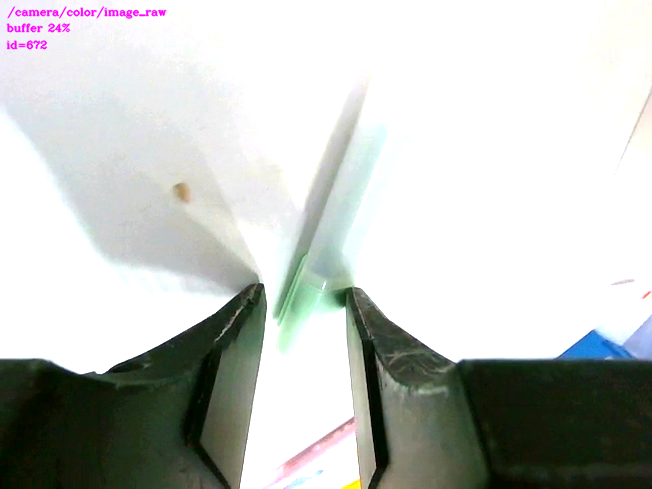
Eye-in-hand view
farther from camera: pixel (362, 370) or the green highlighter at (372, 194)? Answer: The green highlighter at (372, 194) lies farther out.
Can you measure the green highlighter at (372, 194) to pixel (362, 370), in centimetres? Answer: Around 5.6 centimetres.
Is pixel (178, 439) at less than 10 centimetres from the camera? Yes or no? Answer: Yes
